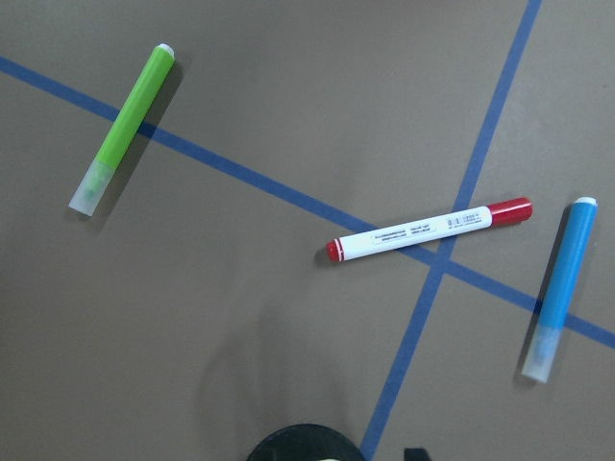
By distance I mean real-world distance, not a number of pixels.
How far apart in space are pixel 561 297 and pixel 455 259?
0.229 ft

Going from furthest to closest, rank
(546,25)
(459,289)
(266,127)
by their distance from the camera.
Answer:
1. (546,25)
2. (266,127)
3. (459,289)

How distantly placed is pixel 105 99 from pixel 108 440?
223mm

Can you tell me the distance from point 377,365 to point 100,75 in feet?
0.900

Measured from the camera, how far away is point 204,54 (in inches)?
12.65

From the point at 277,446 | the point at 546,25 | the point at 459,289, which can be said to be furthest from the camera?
the point at 546,25

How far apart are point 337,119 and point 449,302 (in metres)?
0.145

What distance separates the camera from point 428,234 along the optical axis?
0.941 ft

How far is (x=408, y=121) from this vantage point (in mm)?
315

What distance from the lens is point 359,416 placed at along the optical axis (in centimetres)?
27.1

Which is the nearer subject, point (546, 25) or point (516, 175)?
point (516, 175)

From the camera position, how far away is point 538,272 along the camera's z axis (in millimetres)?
294

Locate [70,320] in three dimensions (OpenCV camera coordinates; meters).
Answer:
(-0.148, 0.055, 0.278)

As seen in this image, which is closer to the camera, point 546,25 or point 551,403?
point 551,403

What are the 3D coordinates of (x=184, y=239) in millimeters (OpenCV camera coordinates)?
(-80, 5, 291)

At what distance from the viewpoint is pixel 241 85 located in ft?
1.039

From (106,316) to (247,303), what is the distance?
88 millimetres

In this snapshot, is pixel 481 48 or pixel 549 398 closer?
pixel 549 398

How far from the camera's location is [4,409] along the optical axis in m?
0.265

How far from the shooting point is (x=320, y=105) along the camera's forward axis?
0.315 metres

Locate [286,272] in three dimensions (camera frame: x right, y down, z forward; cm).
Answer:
(-1.3, 2.6, 28.9)

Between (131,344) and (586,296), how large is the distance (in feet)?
0.965

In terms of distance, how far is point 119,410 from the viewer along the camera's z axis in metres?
0.268
